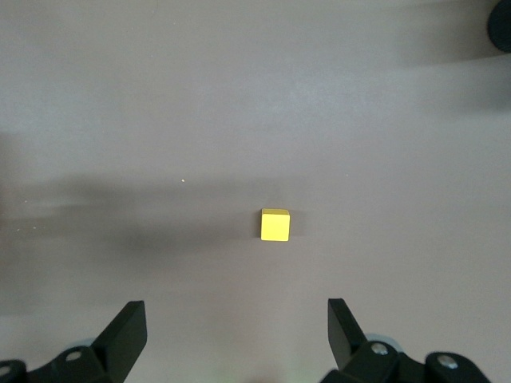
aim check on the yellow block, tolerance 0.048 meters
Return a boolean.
false
